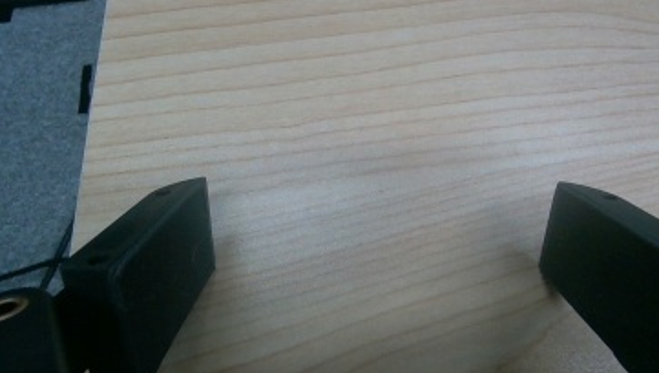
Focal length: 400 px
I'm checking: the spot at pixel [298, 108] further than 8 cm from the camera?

yes

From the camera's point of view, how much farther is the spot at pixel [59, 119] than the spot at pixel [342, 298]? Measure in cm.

about 78.2 cm

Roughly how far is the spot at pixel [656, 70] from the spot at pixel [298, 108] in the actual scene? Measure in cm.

about 12.3 cm

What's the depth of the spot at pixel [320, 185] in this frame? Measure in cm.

about 11.7 cm

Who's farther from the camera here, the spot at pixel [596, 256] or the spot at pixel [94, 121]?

the spot at pixel [94, 121]

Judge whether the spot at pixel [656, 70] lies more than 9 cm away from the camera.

yes

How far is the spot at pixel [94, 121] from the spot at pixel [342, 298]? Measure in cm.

about 9.6 cm

